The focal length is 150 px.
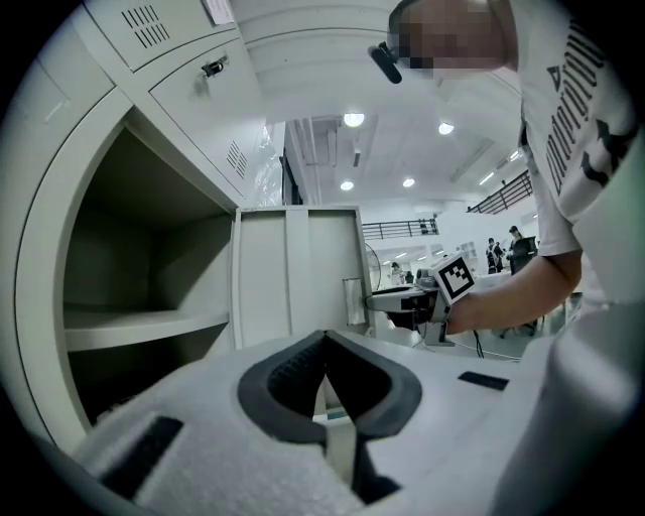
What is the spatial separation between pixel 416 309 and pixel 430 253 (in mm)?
7099

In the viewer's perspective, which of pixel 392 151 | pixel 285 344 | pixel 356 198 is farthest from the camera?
pixel 356 198

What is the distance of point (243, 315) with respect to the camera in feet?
0.832

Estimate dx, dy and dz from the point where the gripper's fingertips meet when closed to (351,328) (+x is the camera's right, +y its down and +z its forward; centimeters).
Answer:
(4.5, 8.2, 16.1)

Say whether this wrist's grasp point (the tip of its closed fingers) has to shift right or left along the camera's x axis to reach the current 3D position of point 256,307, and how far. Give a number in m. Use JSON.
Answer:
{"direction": "left", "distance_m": 0.132}

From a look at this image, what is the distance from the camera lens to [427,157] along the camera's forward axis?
4278 millimetres

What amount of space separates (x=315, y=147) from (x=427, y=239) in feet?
18.813

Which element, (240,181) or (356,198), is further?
(356,198)

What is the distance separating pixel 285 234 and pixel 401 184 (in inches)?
280.73

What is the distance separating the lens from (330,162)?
181.31 inches

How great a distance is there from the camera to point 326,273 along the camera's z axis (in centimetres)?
29.0

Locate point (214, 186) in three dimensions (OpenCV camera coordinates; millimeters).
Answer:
(-177, -114, 204)

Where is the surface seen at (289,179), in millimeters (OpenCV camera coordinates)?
(-1007, -2327, 4257)

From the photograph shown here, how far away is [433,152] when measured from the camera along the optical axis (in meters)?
4.005

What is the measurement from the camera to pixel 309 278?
28.1 cm

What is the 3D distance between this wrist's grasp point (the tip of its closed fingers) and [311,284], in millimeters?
173

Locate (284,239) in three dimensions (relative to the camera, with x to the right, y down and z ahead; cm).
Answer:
(-7.4, -3.4, 28.9)

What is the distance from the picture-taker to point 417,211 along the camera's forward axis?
6.151m

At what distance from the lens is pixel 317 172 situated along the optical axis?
15.568 ft

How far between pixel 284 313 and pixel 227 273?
149 millimetres

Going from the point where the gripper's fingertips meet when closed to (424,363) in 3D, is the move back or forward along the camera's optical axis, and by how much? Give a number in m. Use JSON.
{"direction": "back", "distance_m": 0.057}

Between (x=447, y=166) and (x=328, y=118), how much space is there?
5.025 metres

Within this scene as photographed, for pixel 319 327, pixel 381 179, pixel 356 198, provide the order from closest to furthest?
1. pixel 319 327
2. pixel 381 179
3. pixel 356 198

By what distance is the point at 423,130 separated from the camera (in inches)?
129.85

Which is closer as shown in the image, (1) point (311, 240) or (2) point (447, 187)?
(1) point (311, 240)

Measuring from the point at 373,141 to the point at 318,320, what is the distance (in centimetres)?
531.8

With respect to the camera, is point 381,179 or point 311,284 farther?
point 381,179
